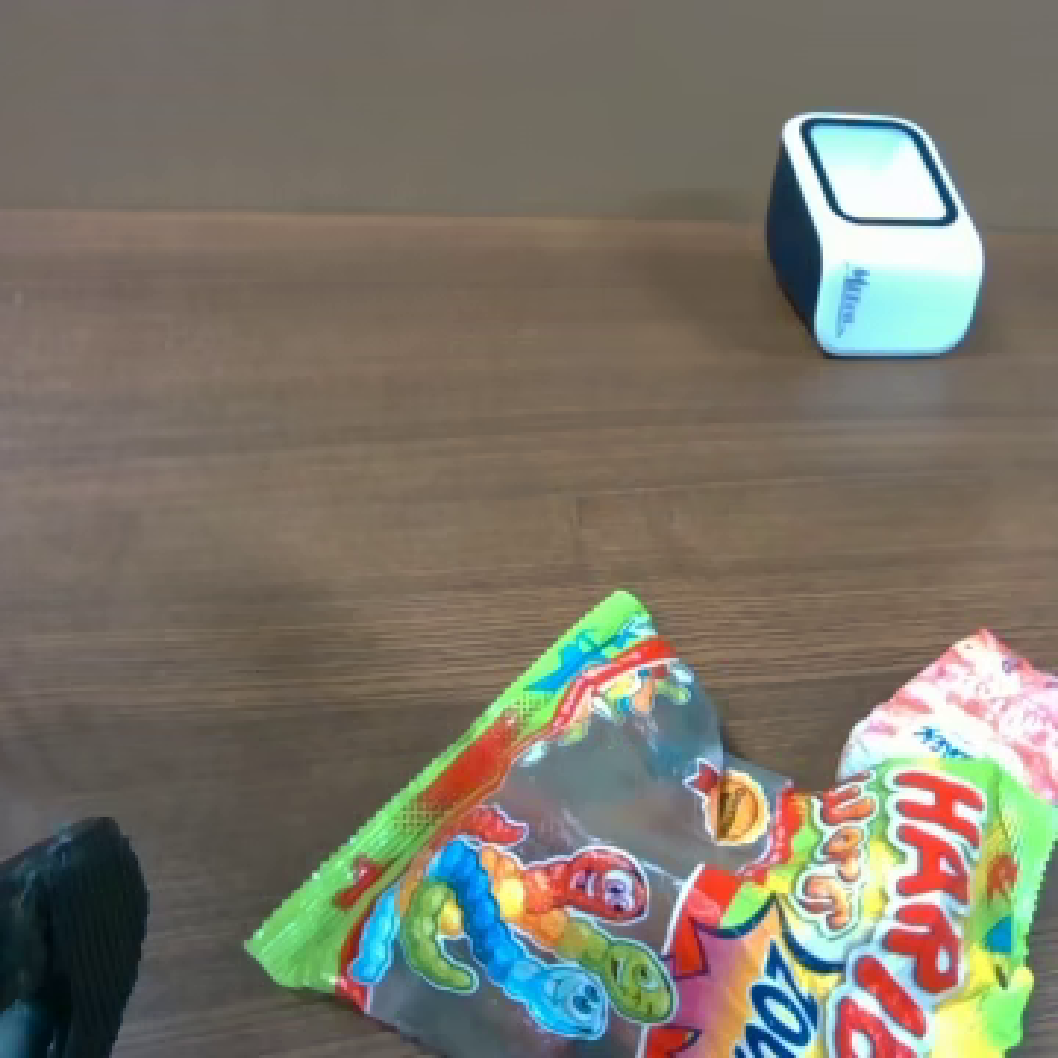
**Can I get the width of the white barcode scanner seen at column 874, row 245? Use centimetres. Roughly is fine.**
11 centimetres

